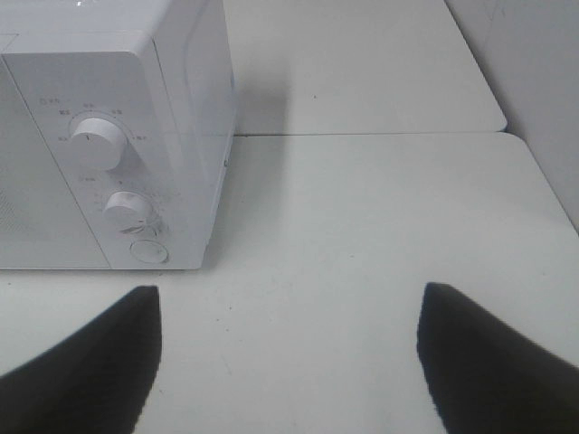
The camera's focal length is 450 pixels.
Moving straight along its axis, the tool tip reaches the level of the round button at (x=99, y=142) after 22cm.
With the gripper as reference, the round button at (x=99, y=142) sits to the left.
